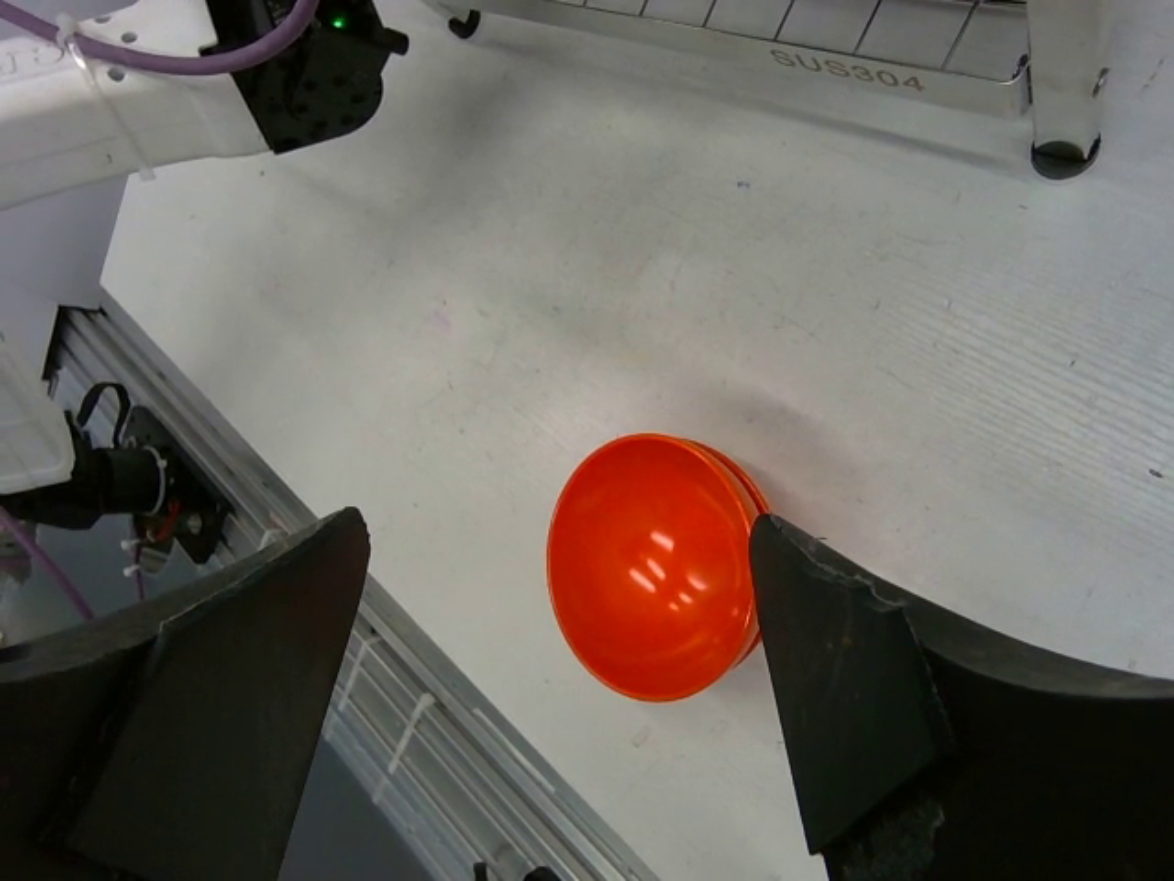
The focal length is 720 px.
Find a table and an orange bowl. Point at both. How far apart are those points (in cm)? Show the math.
Table: at (918, 331), depth ≈ 32.1 cm
Orange bowl: at (652, 560), depth ≈ 33.0 cm
Gap in the image plane ≈ 15.8 cm
Depth gap = 33.0 − 32.1 = 0.9 cm
Total distance = √(gap in the image plane² + depth gap²) = √(15.8² + 0.9²) = 15.8 cm
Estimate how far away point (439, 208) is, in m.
0.50
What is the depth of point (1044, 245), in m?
0.29
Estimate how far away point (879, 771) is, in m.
0.09
